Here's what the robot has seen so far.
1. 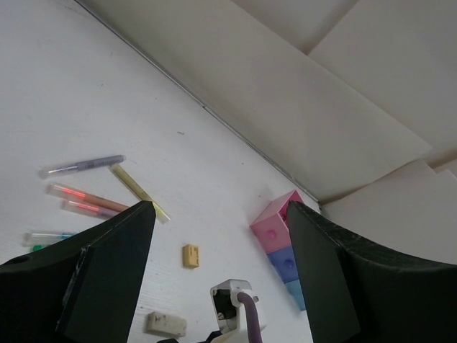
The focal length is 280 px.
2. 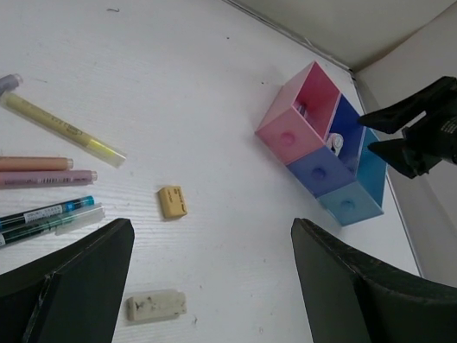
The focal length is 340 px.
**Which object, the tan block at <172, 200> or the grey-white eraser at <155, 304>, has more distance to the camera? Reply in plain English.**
The tan block lies farther out.

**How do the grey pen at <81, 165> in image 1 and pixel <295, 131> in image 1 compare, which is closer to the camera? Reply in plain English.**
The grey pen at <81, 165> in image 1, I think.

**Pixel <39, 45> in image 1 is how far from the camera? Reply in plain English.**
It's 16.4 in away.

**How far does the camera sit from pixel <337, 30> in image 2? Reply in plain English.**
Roughly 31.1 in.

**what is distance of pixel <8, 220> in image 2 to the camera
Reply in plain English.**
Approximately 10.0 in.

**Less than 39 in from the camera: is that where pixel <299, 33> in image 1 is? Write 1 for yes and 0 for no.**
1

